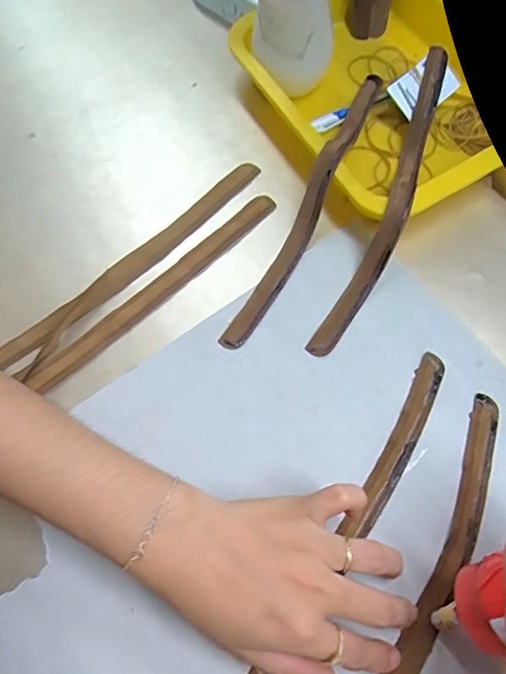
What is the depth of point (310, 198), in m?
0.393
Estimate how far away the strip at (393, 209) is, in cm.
39.6
